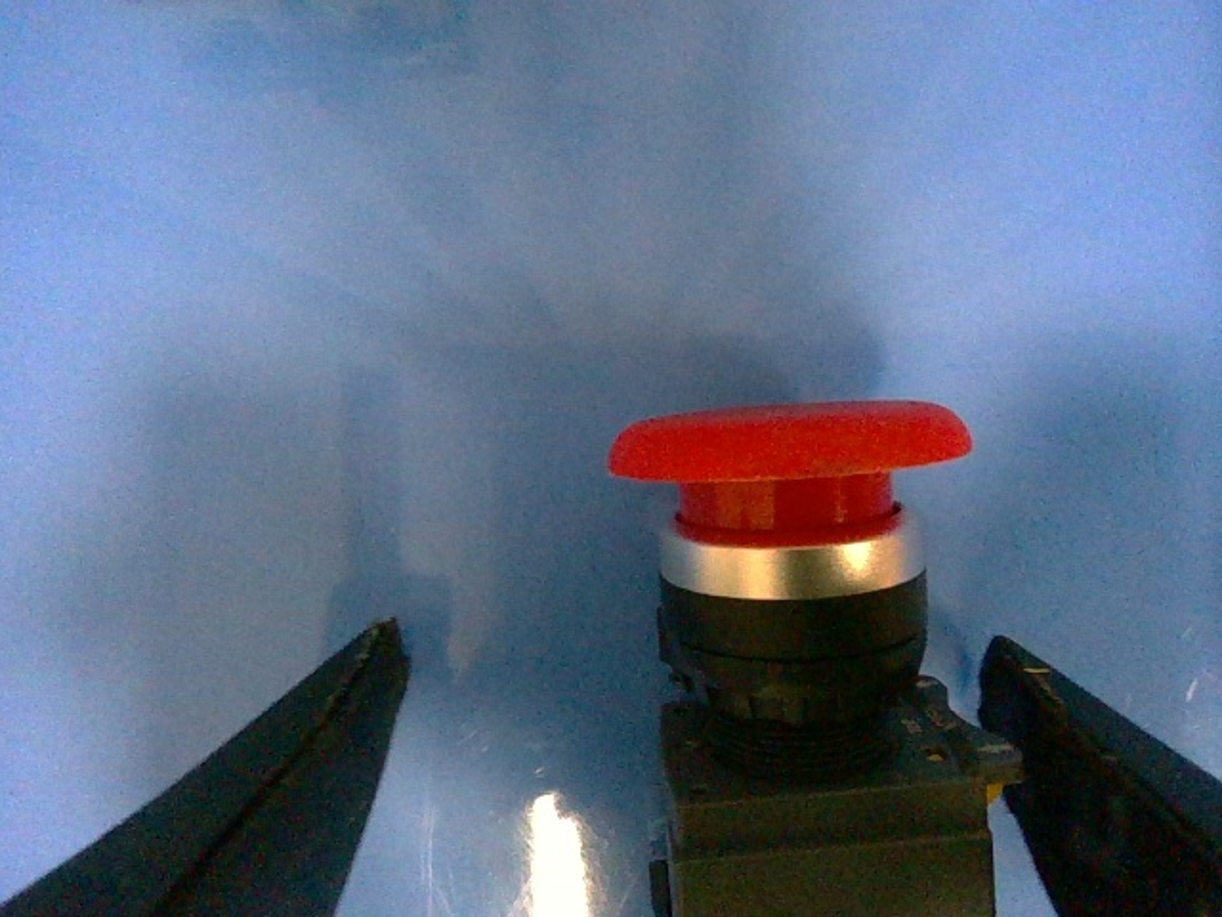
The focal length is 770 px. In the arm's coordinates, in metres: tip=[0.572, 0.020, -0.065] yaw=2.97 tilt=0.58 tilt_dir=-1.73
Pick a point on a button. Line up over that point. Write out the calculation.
Button: pixel (793, 574)
Spot straight below the gripper: (677, 630)
Gap right in the picture ~ 0.008 m
Gap up in the picture ~ 0.010 m
Picture right, in the arm's axes = (cos(yaw), sin(yaw)) = (cos(2.97), sin(2.97)) = (-0.985, 0.171)
Picture up, in the arm's axes = (-sin(yaw), cos(yaw)) = (-0.171, -0.985)
Move = gap right * picture right + gap up * picture up = 0.008 * (-0.985, 0.171) + 0.010 * (-0.171, -0.985) = (-0.010, -0.008) m
Target = tip + move = (0.572, 0.020) + (-0.010, -0.008) = (0.562, 0.012) m
Length of the move = sqrt((-0.010)**2 + (-0.008)**2) = 0.013 m
Lined up before moving (within 0.02 m)? 0.013 < 0.02, so yes
